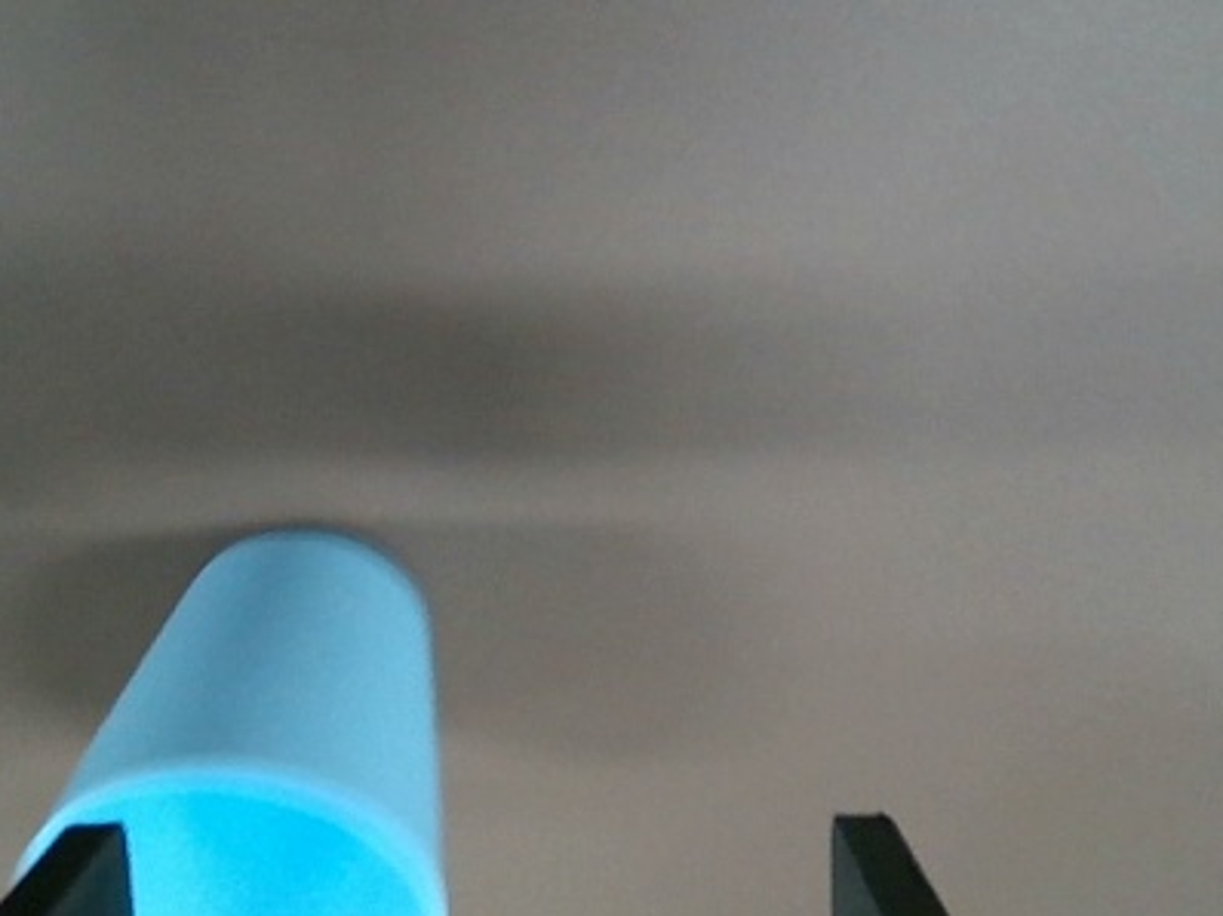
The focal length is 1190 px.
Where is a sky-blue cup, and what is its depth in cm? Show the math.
Position in the image: (265, 754)
Opposite edges: (56, 807), (436, 783)
Span in the image = sqrt((436 - 56)^2 + (807 - 783)^2) = 381 px
Physical span ≈ 6.7 cm
Depth = focal length * physical span / span in the image = 1190 * 6.7 / 381 = 20.9 cm
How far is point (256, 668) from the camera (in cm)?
22.3
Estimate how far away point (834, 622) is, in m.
0.288
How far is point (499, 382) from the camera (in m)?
0.254
